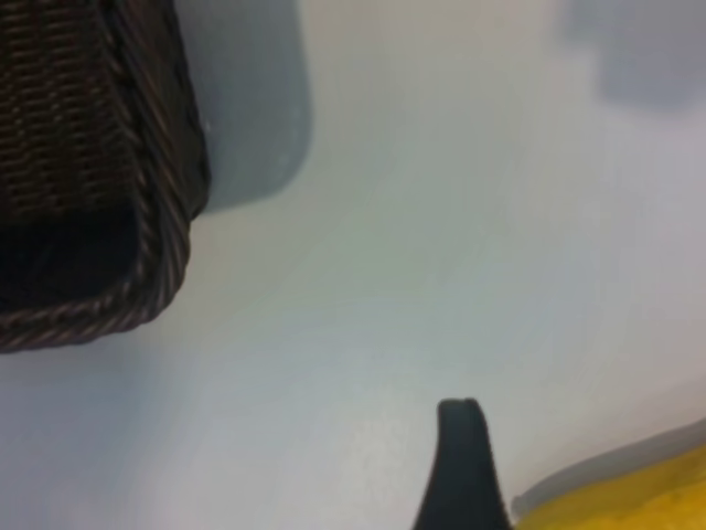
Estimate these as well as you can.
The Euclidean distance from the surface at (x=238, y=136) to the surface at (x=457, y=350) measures 14 cm.
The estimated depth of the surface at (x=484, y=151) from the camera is 24 cm.
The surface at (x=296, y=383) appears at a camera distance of 26 cm.
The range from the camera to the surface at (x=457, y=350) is 24 cm.
